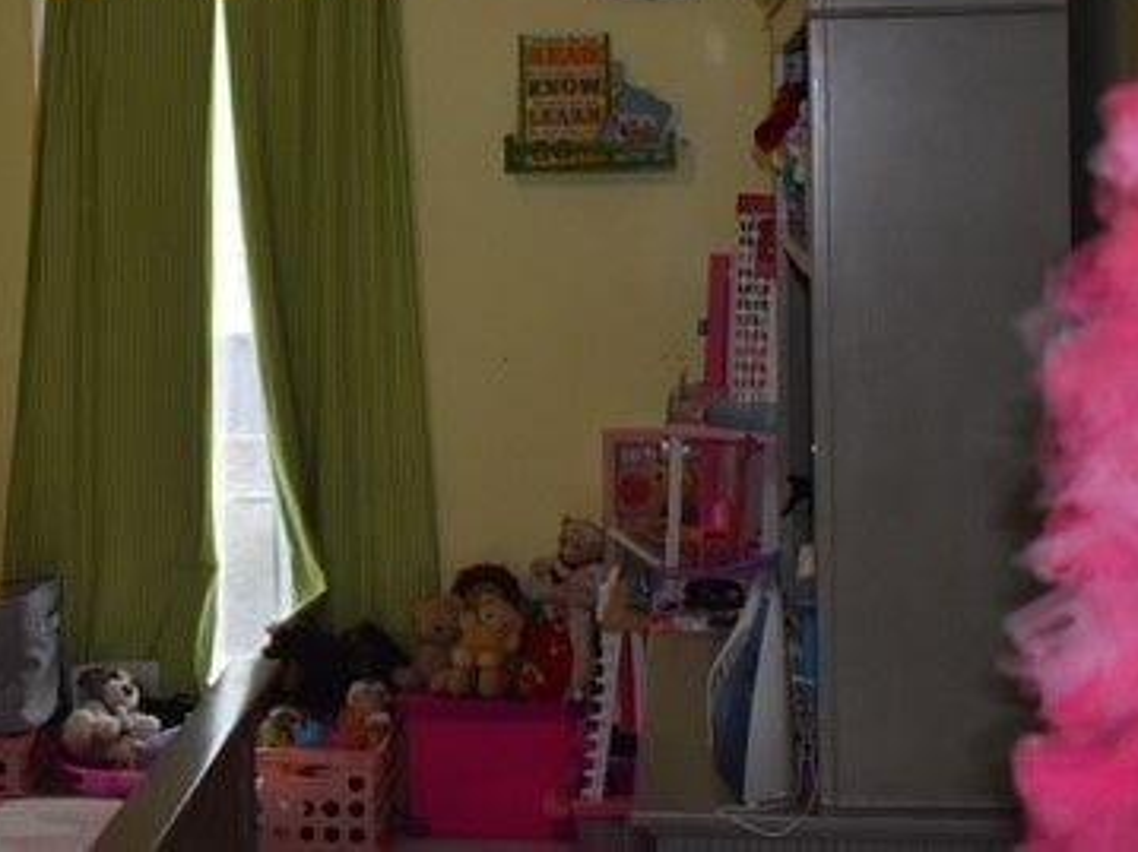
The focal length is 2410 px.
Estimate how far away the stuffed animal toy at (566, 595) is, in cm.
509.4
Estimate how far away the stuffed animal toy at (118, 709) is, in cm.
500.0
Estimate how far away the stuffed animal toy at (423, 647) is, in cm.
509.8
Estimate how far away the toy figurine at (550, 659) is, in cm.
498.0
